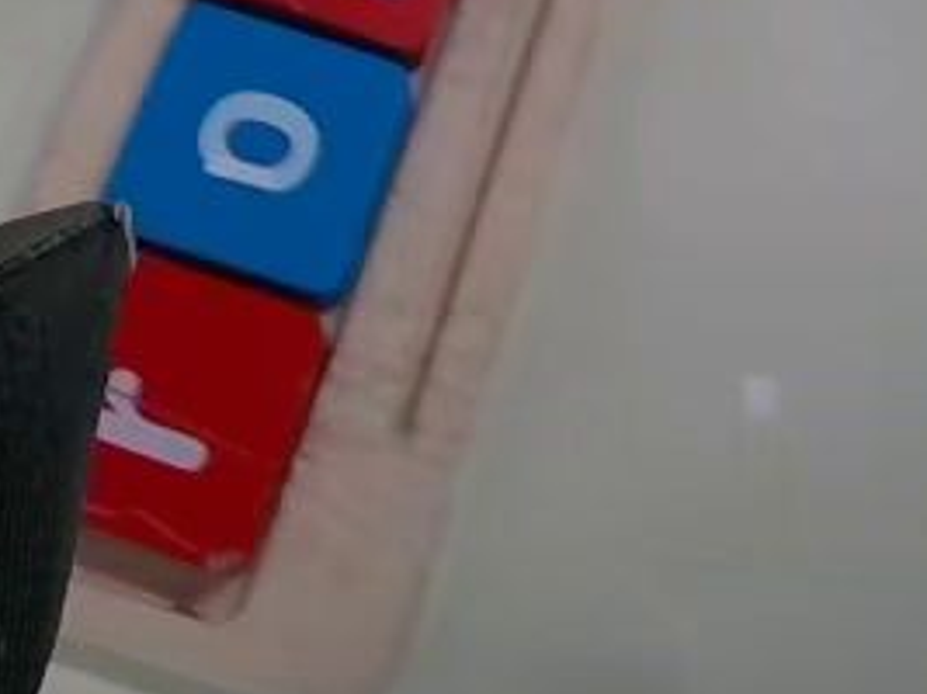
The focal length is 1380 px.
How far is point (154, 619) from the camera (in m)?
0.151
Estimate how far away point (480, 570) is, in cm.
15.7
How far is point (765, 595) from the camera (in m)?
0.158
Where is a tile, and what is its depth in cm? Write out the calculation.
Position in the image: (262, 147)
Edge pixels: (139, 105), (384, 192)
Apparent size = sqrt((384 - 139)^2 + (192 - 105)^2) = 260 px
Real size ≈ 3.1 cm
Depth = focal length * real size / apparent size = 1380 * 3.1 / 260 = 16.5 cm
